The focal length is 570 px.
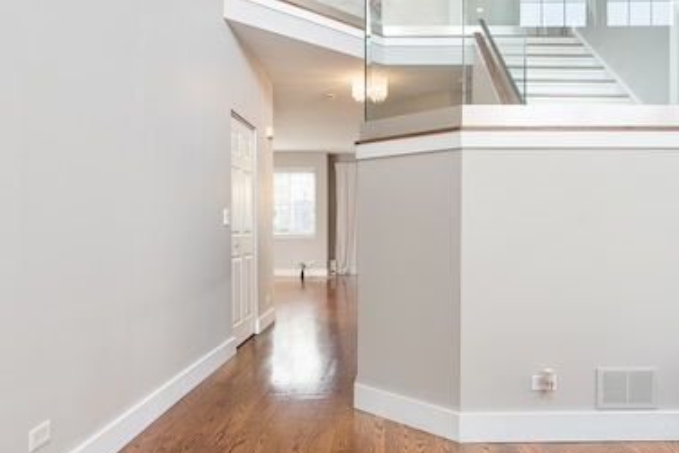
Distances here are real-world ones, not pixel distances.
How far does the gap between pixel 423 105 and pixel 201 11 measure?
1.96m

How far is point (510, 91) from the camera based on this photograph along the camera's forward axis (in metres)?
3.19

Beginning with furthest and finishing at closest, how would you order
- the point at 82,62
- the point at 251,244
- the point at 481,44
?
the point at 251,244
the point at 481,44
the point at 82,62

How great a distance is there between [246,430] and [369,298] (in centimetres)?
100

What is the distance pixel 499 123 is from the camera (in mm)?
2839

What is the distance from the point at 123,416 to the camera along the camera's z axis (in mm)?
3040

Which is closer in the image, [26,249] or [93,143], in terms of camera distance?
[26,249]

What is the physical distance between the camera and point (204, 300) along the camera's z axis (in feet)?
14.4

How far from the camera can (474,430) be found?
2.85m

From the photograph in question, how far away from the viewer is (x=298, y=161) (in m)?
12.8

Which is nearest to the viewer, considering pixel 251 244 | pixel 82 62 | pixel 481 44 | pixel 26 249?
pixel 26 249

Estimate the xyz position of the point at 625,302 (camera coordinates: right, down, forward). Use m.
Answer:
(1.49, 0.39, 2.78)

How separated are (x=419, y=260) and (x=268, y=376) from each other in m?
1.85

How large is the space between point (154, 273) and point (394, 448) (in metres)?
1.70

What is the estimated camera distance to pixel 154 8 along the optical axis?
137 inches

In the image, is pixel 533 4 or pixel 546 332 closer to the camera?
pixel 546 332

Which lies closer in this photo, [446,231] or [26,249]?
[26,249]

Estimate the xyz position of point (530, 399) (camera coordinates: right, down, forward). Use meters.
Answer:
(1.00, 0.91, 2.84)

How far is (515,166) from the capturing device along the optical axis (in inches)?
112

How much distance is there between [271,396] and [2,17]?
8.55 feet

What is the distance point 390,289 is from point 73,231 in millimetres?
1623

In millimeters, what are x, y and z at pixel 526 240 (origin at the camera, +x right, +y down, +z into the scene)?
(973, 75, 2842)

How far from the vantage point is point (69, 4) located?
8.62 ft
